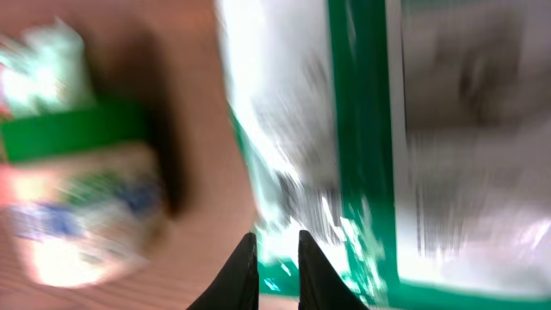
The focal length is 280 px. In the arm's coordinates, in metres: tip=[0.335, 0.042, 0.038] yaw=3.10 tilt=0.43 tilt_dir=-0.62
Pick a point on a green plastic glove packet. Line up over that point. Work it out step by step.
Green plastic glove packet: pixel (389, 94)
Where the gripper would land: (303, 212)
Error right in the picture: about 0.033 m
Error up in the picture: about 0.054 m
Picture right, in the arm's axes = (cos(yaw), sin(yaw)) = (cos(3.10), sin(3.10)) = (-0.999, 0.042)
Picture up, in the arm's axes = (-sin(yaw), cos(yaw)) = (-0.042, -0.999)
Move = error right * picture right + error up * picture up = 0.033 * (-0.999, 0.042) + 0.054 * (-0.042, -0.999) = (-0.035, -0.053) m
Target = tip + move = (0.335, 0.042) + (-0.035, -0.053) = (0.300, -0.011) m
Length of the move = sqrt((-0.035)^2 + (-0.053)^2) = 0.064 m
Lined up to begin with (within 0.02 m)? 0.064 >= 0.02, so no
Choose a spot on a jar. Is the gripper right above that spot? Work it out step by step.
Jar: pixel (89, 219)
Where the gripper would land: (303, 212)
Error right in the picture: about -0.086 m
Error up in the picture: about -0.001 m
Picture right, in the arm's axes = (cos(yaw), sin(yaw)) = (cos(3.10), sin(3.10)) = (-0.999, 0.042)
Picture up, in the arm's axes = (-sin(yaw), cos(yaw)) = (-0.042, -0.999)
Move = error right * picture right + error up * picture up = -0.086 * (-0.999, 0.042) + (-0.001) * (-0.042, -0.999) = (0.086, -0.003) m
Target = tip + move = (0.335, 0.042) + (0.086, -0.003) = (0.421, 0.039) m
Length of the move = sqrt(0.086^2 + (-0.003)^2) = 0.086 m
Lined up (within 0.02 m)? 0.086 >= 0.02, so no
